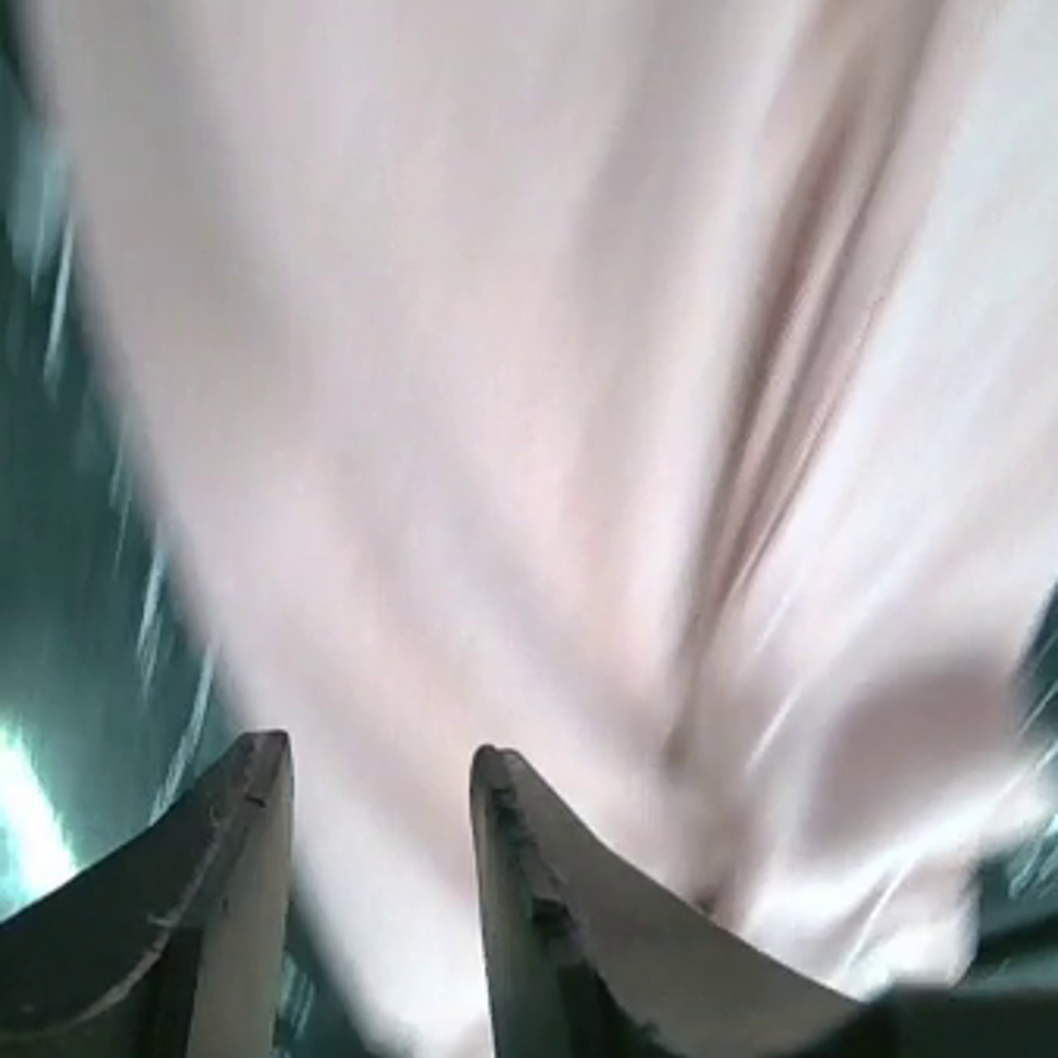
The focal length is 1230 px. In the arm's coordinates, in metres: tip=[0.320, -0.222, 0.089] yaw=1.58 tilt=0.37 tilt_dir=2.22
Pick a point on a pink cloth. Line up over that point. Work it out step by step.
Pink cloth: pixel (655, 270)
Where the gripper would land: (271, 501)
Gap right in the picture ≈ 0.060 m
Gap up in the picture ≈ 0.035 m
Picture right, in the arm's axes = (cos(yaw), sin(yaw)) = (cos(1.58), sin(1.58)) = (-0.009, 1.000)
Picture up, in the arm's axes = (-sin(yaw), cos(yaw)) = (-1.000, -0.009)
Move = gap right × picture right + gap up × picture up = 0.060 × (-0.009, 1.000) + 0.035 × (-1.000, -0.009) = (-0.036, 0.060) m
Goal = tip + move = (0.320, -0.222) + (-0.036, 0.060) = (0.284, -0.162) m
Distance to move = √((-0.036)² + 0.060²) = 0.070 m
Lined up to begin with (within 0.02 m)? 0.070 ≥ 0.02, so no
